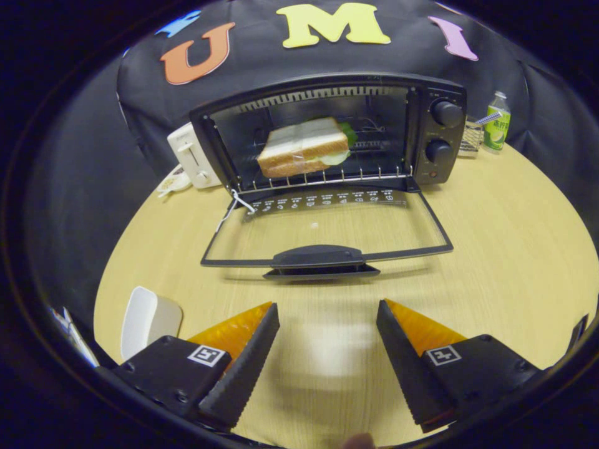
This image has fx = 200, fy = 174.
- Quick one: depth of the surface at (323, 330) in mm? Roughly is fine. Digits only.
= 166
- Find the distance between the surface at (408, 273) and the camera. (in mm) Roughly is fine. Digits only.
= 186
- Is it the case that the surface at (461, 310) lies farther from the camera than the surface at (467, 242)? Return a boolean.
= false
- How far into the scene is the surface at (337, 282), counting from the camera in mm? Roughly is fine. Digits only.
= 201
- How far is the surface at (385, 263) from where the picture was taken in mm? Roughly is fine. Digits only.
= 202
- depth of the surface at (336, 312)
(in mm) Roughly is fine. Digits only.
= 177
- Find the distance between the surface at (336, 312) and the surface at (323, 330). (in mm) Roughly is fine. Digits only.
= 24
